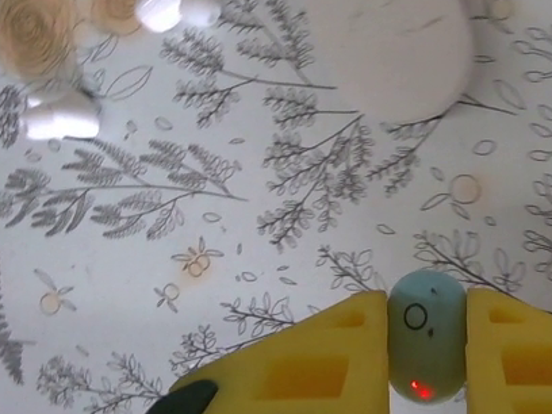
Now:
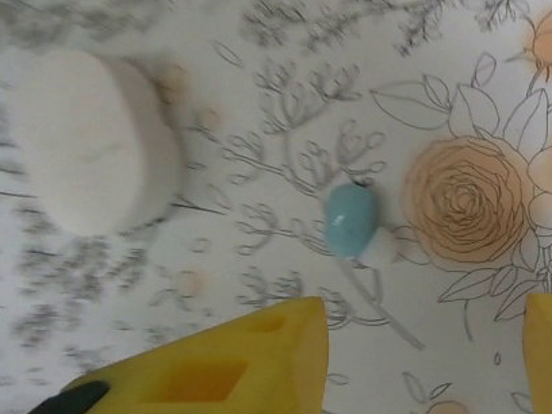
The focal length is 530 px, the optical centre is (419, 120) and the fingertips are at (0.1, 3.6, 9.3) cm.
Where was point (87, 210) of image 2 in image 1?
[392, 95]
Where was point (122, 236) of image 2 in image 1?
[390, 132]
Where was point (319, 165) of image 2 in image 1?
out of view
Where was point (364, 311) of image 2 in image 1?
out of view
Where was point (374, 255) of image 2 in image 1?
out of view
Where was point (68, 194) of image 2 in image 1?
[373, 73]
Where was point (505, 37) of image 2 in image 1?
out of view
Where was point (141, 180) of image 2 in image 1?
[467, 63]
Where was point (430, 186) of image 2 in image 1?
out of view
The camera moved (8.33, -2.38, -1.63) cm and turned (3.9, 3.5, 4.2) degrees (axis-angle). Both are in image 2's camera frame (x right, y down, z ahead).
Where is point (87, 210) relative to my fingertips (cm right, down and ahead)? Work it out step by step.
Match in image 1: (392, 95)
Lens distortion: small
Without the rotation = (392, 95) rotated by (-3.9, -3.5, -4.2) degrees = (359, 134)
Shift in x = 359 − 87 = 272 px
Pixels from centre = 359 − 419 = -60 px
Depth = (focal length × move right − pixels from centre × move ahead) ÷ shift = (530 × 8.33 − (-60) × (-1.63)) ÷ 272 = (4414.9 − 97.8) ÷ 272 = 4317.1 ÷ 272 = 15.9 cm
Right of the camera = (x − centre x) × depth ÷ focal length = (87 − 419) × 15.9 ÷ 530 = -10.0 cm
Down from the camera = (y − centre y) × depth ÷ focal length = (210 − 120) × 15.9 ÷ 530 = 2.7 cm
From the fingertips = (right, down, depth) − fingertips = (-10.0, 2.7, 15.9) − (0.1, 3.6, 9.3) = (-10.1, -0.9, 6.6) cm
Would closing now pinch that exact spot? no
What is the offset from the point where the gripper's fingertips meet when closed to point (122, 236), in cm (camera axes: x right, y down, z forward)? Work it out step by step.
Match in image 1: (390, 132)
Lens distortion: small
Without the rotation = (390, 132) rotated by (-3.9, -3.5, -4.2) degrees = (360, 172)
Shift in x = 360 − 122 = 238 px
Pixels from centre = 360 − 419 = -59 px
Depth = (focal length × move right − pixels from centre × move ahead) ÷ shift = (530 × 8.33 − (-59) × (-1.63)) ÷ 238 = (4414.9 − 96.17) ÷ 238 = 4318.73 ÷ 238 = 18.1 cm
Right of the camera ≈ -10.3 cm
Down from the camera ≈ 4.0 cm
From the fingertips = (right, down, depth) − fingertips = (-10.3, 4.0, 18.1) − (0.1, 3.6, 9.3) = (-10.4, 0.4, 8.8) cm
Would closing now pinch that exact spot? no
